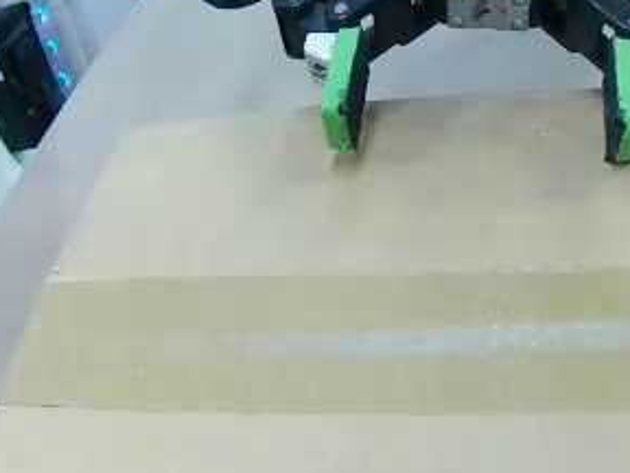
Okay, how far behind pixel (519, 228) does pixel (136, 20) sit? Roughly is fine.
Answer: 46 cm
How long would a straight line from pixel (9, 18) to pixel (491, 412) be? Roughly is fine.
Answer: 213 cm
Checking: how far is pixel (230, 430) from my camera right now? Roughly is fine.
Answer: 19 cm
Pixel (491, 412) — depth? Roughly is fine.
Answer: 18 cm
